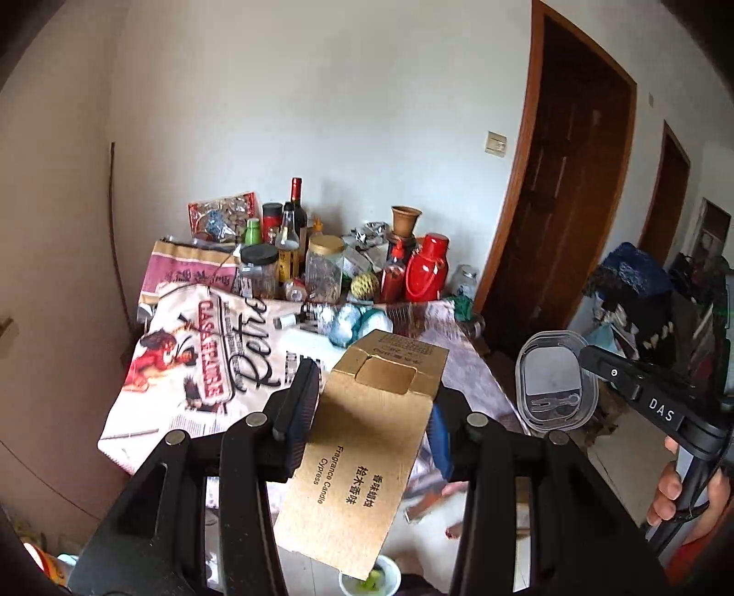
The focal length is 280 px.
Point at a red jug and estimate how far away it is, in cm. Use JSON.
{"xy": [426, 272], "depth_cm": 69.3}
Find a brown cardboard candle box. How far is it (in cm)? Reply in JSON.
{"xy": [345, 491], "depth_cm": 8.5}
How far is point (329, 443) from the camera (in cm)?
9.0
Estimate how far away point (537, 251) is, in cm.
166.6
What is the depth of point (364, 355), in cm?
10.5
